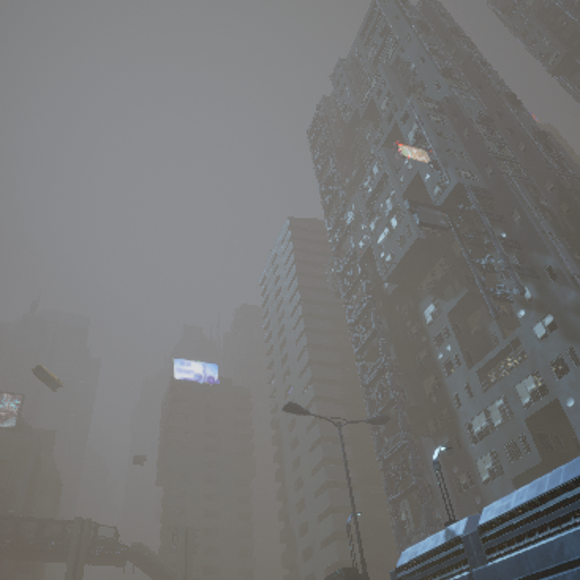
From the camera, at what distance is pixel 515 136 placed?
174 feet

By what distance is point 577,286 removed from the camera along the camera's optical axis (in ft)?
118

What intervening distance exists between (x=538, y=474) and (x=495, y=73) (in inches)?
1789

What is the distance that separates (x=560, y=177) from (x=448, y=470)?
88.0ft

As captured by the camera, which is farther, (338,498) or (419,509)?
(338,498)

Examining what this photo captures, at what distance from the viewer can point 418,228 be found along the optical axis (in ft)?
161

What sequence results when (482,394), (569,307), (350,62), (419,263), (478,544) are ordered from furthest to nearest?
1. (350,62)
2. (419,263)
3. (482,394)
4. (569,307)
5. (478,544)

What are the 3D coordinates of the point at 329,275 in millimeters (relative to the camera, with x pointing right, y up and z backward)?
(4715, 1655, -68858)

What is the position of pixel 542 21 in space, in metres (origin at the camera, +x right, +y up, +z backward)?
(35.46, 38.37, -81.97)

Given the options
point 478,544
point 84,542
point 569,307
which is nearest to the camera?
point 478,544

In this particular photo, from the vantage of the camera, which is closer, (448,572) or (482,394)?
(448,572)

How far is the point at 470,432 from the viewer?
1634 inches

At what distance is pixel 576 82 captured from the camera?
7371 centimetres

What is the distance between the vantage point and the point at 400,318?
53709 mm

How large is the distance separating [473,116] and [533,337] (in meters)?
23.5

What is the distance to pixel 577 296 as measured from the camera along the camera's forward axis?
3524 centimetres

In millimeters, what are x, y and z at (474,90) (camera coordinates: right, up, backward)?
(19356, 21301, -59930)

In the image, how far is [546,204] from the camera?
4290cm

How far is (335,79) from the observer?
80689 mm

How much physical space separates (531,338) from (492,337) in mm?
5829

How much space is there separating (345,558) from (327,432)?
50.6ft

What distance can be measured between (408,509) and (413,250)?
23503 mm

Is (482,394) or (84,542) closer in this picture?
(482,394)
